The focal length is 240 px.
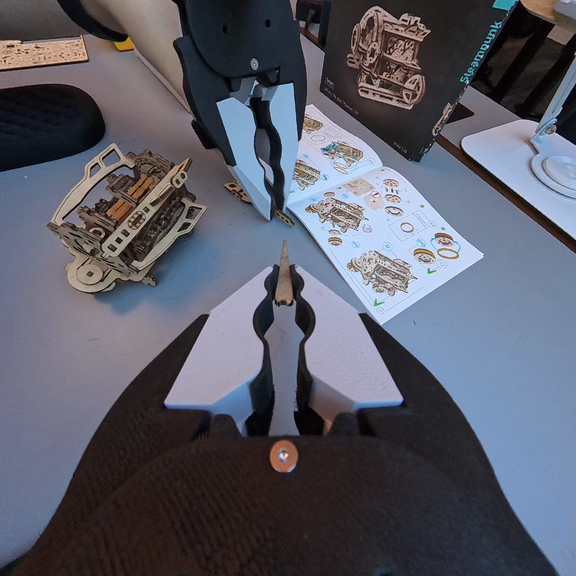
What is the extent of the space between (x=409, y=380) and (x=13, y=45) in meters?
0.660

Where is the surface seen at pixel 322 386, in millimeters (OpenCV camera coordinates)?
(10, 28, 68)

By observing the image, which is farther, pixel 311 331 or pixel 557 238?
pixel 557 238

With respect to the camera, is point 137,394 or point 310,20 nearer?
point 137,394

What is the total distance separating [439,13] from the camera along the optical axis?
0.215m

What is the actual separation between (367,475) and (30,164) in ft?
1.281

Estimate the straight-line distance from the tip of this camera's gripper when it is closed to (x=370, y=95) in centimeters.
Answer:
29.5

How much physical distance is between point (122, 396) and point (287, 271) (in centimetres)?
9.5

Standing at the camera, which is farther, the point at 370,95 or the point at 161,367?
the point at 370,95

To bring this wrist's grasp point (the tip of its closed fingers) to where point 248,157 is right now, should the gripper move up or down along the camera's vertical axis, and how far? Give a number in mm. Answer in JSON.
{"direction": "up", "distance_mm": 89}

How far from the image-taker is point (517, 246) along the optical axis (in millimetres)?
251

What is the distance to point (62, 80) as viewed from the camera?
0.332 meters

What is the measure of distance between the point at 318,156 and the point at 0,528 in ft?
1.240

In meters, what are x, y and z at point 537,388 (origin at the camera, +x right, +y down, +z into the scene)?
(0.192, 0.077, 0.185)

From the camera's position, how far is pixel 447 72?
0.231 m

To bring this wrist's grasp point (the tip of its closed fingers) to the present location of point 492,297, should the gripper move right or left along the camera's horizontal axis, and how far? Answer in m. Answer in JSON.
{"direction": "right", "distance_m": 0.188}

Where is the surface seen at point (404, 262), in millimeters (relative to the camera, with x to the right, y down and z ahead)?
(112, -24, 231)

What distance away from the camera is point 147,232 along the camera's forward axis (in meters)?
0.168

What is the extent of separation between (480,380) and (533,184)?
271 mm

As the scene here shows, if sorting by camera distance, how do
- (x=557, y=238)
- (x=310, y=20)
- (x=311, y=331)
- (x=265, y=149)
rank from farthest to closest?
(x=310, y=20) > (x=557, y=238) > (x=265, y=149) > (x=311, y=331)

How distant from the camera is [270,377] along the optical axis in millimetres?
79

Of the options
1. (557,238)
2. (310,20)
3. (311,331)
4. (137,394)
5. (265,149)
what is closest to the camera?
(137,394)

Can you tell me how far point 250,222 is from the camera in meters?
0.242

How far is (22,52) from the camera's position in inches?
13.98

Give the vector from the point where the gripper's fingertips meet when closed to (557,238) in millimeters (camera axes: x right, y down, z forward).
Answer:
(295, -41, 110)

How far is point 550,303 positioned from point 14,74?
27.33 inches

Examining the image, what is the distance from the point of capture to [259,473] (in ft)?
0.156
